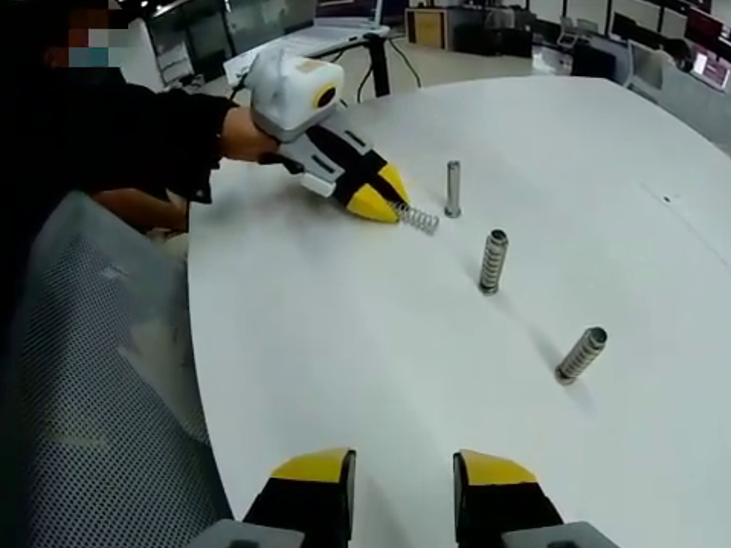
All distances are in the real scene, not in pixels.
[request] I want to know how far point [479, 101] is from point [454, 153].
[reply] ~0.225 m
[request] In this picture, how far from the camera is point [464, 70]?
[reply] ~3.187 m
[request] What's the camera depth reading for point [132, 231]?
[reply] ~0.286 m
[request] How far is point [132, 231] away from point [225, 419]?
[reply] ~0.231 m
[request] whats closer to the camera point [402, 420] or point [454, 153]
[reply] Point [402, 420]
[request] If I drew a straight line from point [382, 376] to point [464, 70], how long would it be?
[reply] ~4.056 m
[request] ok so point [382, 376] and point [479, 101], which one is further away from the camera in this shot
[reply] Point [479, 101]
